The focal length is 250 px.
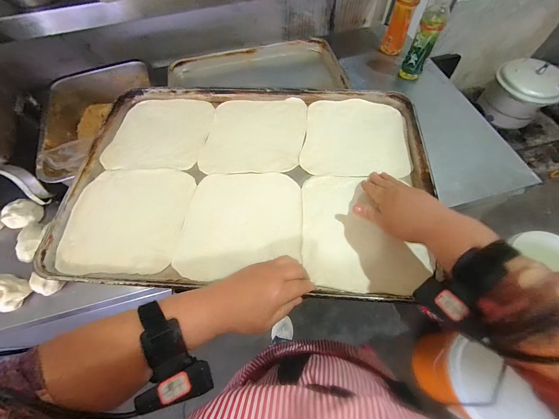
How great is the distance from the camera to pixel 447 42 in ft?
3.78

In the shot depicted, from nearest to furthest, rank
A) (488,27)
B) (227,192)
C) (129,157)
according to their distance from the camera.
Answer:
1. (227,192)
2. (129,157)
3. (488,27)

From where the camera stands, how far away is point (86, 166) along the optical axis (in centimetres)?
44.1

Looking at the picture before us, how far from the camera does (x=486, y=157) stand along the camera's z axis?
2.070ft

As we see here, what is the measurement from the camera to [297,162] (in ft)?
1.48

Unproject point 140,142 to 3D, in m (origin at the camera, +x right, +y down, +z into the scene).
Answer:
(-0.274, -0.133, 0.482)

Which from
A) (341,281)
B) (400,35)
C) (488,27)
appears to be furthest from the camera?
(488,27)

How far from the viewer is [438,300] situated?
10.56 inches

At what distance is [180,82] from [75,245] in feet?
1.38

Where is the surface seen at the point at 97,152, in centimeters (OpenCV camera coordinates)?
(-34.3, -10.7, 46.2)

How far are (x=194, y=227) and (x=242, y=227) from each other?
78 mm

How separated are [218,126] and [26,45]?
0.61 meters

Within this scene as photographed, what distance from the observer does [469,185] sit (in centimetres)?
62.5

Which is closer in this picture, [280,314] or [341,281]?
[280,314]

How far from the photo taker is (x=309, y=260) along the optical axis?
0.37 metres

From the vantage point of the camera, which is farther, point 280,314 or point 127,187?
point 127,187

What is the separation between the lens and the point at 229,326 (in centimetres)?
26.7

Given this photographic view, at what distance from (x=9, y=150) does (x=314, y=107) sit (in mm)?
639

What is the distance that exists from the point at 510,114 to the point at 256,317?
1.52m

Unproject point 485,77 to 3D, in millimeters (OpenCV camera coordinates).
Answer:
(1135, -728, 1353)

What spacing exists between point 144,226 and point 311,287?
28.9 cm

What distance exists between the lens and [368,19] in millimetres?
969

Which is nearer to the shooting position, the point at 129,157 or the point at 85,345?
the point at 85,345
